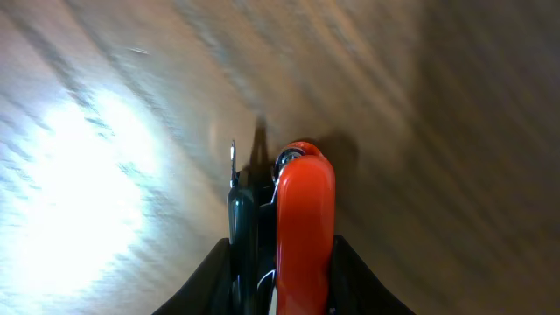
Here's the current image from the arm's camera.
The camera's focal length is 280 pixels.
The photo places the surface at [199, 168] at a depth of 9.3 cm.
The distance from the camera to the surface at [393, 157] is 9.7 cm.
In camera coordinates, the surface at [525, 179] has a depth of 10.2 cm.
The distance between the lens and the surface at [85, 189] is 9.3 cm.
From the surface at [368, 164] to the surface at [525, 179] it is 5.9 cm.
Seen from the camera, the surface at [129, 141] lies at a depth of 9.0 cm.
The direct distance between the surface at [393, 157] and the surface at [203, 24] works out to 7.4 cm.
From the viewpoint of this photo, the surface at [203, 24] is 8.3 cm away.
